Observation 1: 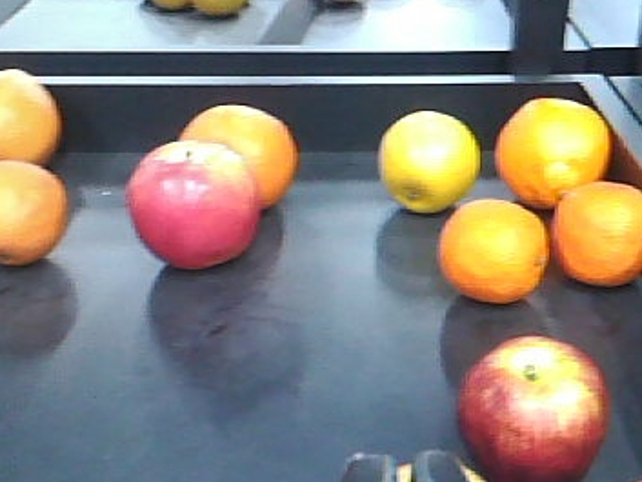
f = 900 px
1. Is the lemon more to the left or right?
right
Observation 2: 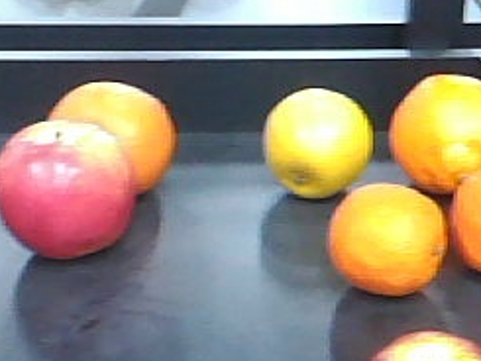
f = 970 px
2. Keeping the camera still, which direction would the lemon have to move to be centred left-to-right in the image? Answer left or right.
left
